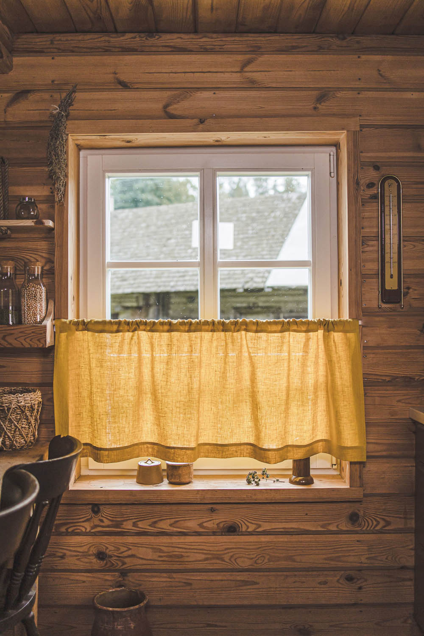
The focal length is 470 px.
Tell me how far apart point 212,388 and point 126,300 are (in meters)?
0.55

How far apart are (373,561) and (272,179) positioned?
166 cm

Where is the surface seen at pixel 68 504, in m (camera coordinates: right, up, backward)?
(-0.58, -0.75, -1.89)

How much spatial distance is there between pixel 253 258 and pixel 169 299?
1.35ft

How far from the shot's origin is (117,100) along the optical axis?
6.42 feet

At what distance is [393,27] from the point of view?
1.94m

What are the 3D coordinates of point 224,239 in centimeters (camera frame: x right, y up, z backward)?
(6, 35, -208)

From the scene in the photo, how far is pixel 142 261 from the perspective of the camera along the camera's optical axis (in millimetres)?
2070

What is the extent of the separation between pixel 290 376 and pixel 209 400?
341 mm

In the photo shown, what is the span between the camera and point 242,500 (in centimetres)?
188

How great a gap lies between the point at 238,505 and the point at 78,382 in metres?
0.82

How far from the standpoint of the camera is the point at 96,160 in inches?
81.3

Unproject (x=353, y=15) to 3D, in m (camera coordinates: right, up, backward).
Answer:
(0.56, 1.20, -1.87)

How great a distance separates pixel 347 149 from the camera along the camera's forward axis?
6.40 feet

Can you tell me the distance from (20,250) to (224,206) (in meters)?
0.89

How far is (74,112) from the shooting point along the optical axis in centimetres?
195

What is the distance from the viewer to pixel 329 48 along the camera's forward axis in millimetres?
1975

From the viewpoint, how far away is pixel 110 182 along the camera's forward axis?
210 centimetres
